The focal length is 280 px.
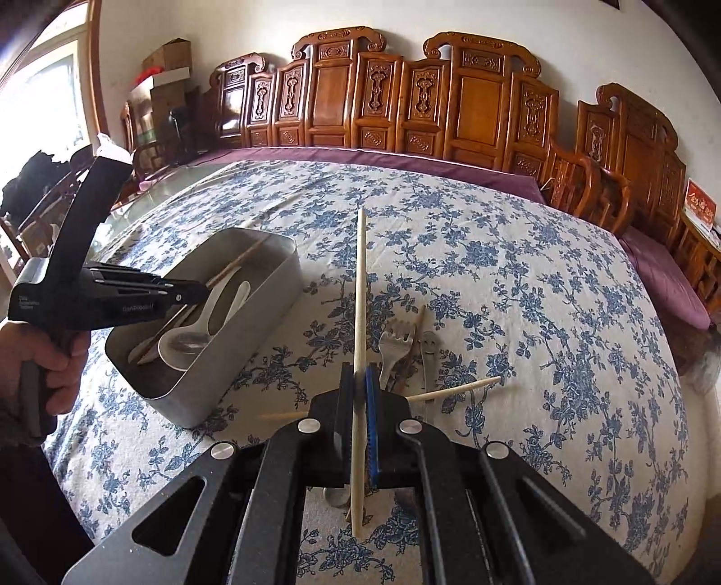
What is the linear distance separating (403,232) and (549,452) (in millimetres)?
324

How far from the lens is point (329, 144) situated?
3.992 feet

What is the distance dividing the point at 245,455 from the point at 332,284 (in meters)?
0.245

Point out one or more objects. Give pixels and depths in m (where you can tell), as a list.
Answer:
- metal fork (395, 347): 0.237 m
- pale chopstick (360, 288)

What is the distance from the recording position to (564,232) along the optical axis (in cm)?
40.8

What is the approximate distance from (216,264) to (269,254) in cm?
7.2

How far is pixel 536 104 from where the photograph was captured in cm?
75.0

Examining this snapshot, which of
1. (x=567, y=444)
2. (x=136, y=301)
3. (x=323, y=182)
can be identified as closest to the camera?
(x=136, y=301)

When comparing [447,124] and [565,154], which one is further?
[447,124]

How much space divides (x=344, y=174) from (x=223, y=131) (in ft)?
4.788

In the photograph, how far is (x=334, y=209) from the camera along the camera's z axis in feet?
1.435

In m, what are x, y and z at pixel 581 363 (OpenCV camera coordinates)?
(0.232, 0.063, 0.216)

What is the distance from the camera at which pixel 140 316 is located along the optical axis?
13.2 centimetres

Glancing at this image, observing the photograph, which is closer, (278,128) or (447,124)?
(447,124)

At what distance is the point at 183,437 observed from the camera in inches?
6.94

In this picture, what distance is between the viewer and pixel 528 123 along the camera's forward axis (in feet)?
2.668

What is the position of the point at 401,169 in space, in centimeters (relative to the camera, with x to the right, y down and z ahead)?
(15.3, -48.5, 91.1)

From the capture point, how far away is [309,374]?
225 millimetres
